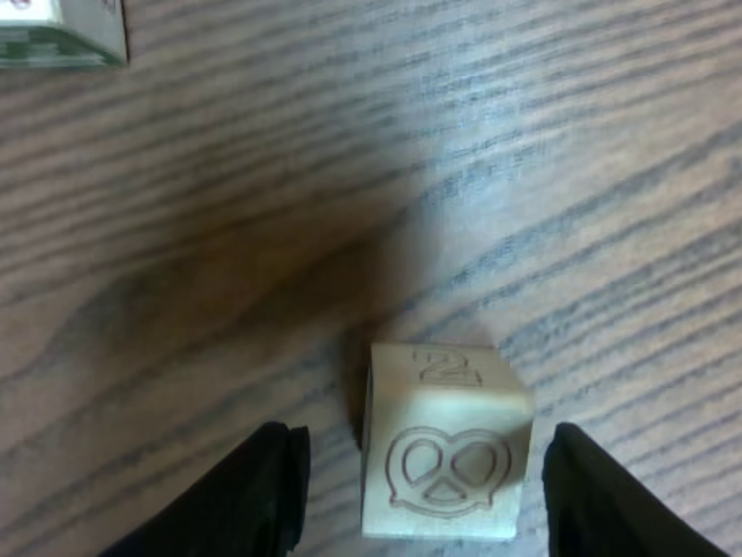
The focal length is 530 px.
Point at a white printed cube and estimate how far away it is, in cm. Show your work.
Pixel: (450, 405)
Endpoints: (363, 438), (527, 445)
Apparent size = sqrt((527 - 363)**2 + (445 - 438)**2) = 164 px
Real size ~ 3.0 cm
Distance from the camera = focal length * real size / apparent size = 530 * 3.0 / 164 = 9.7 cm
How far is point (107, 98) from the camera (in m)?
0.113
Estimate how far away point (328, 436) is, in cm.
12.8
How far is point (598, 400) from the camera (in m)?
0.131
